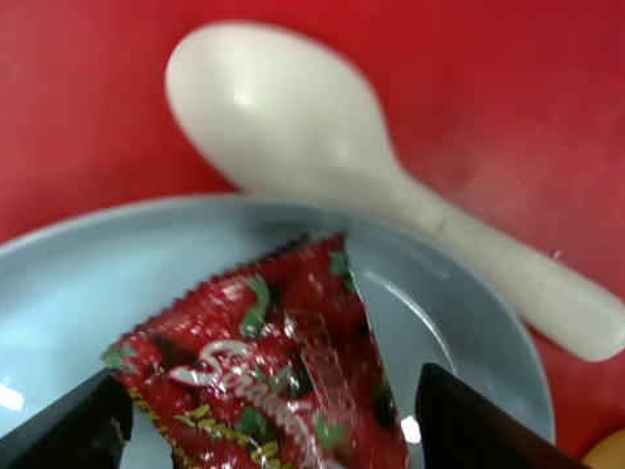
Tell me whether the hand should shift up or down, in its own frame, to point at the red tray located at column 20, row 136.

The gripper should go up.

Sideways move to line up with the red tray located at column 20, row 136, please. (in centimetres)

About 5.0 centimetres left, I think.

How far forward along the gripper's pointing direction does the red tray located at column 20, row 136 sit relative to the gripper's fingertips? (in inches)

Still 0.5 inches.

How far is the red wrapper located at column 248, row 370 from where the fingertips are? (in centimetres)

That's about 1.2 centimetres.

